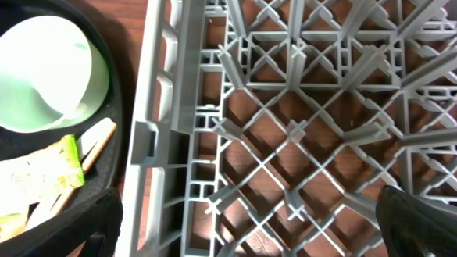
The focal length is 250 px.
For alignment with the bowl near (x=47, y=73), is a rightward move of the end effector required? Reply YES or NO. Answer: NO.
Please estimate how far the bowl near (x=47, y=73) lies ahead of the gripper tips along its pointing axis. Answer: 8.2 in.
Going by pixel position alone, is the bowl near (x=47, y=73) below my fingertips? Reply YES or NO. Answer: NO.
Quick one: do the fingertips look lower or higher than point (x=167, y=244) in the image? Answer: Higher.
